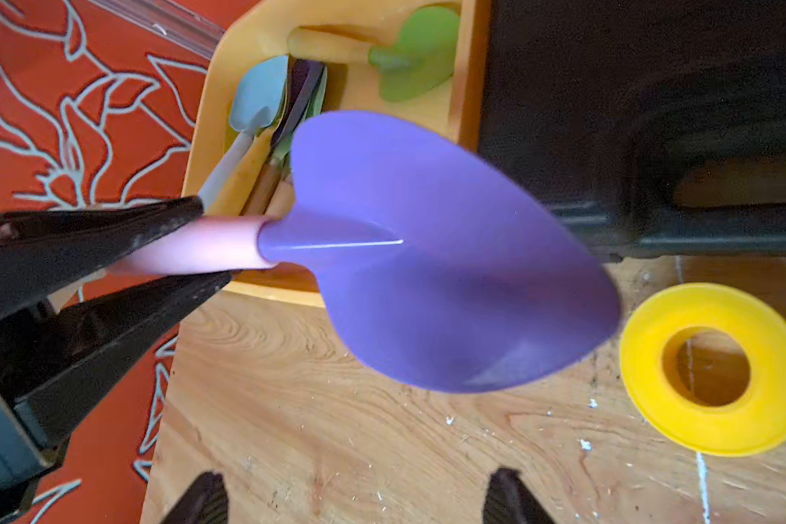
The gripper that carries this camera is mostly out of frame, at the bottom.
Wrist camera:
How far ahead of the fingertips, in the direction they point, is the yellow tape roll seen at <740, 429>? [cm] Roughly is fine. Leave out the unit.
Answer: 6
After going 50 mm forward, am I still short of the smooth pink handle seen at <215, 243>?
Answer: yes
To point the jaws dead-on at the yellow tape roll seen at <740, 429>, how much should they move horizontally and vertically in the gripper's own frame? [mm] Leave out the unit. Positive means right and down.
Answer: 134, 44
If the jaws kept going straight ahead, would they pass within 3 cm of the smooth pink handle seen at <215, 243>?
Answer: no
